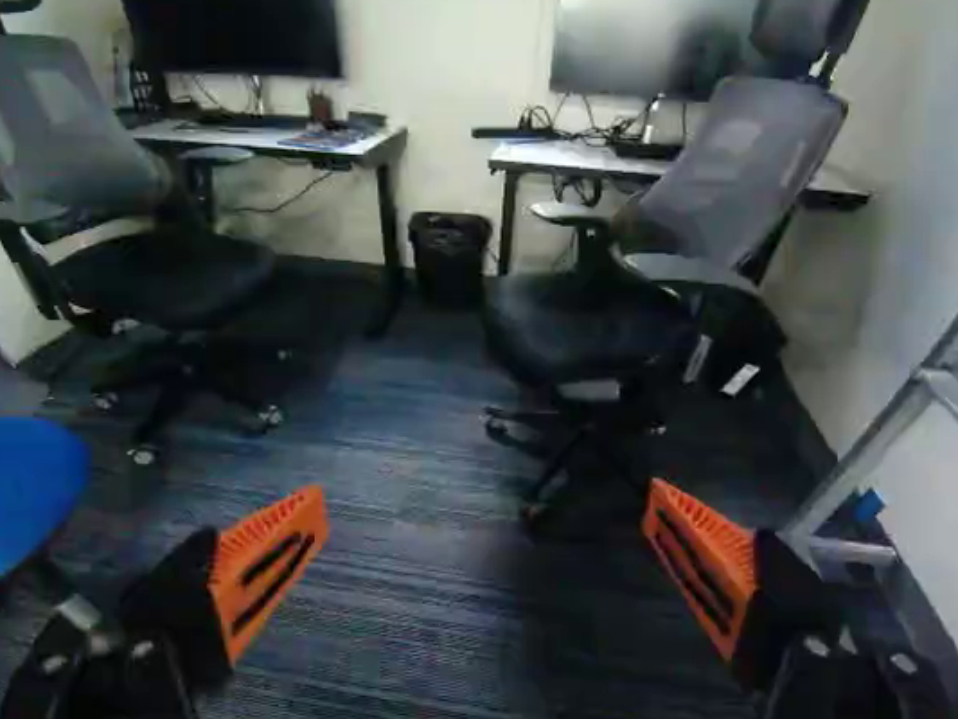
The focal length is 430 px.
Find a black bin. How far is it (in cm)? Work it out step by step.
Location: (450, 250)
Edge pixels: (450, 213), (450, 308)
Apparent span = 308 − 213 = 95 px
Actual span ≈ 43.7 cm
Depth = focal length × actual span / apparent span = 430 × 43.7 / 95 = 197.8 cm
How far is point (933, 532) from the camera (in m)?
1.005
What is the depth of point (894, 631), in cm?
102.5
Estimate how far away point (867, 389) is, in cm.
126.8
